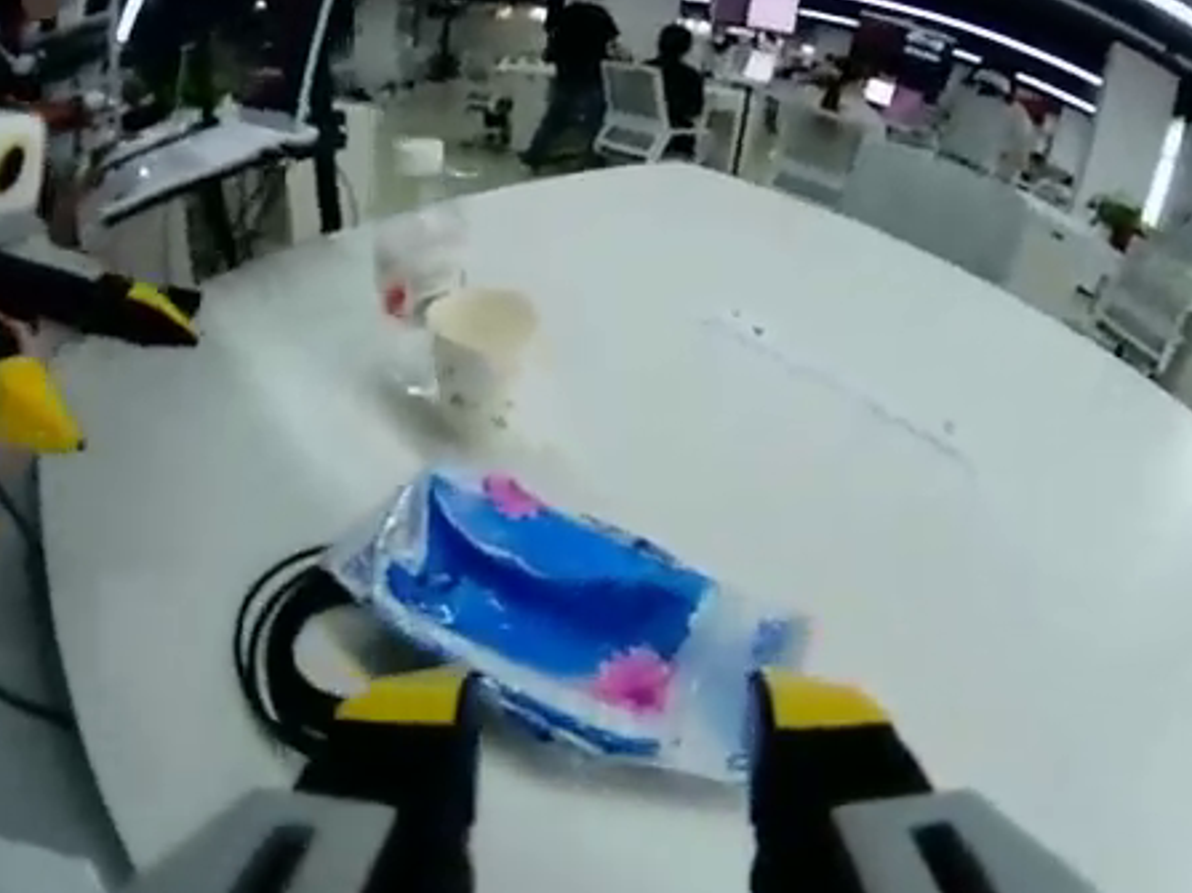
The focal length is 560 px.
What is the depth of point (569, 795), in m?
0.194
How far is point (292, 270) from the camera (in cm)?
54.8
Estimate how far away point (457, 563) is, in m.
0.225
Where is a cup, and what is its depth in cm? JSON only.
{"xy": [481, 326], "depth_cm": 32.4}
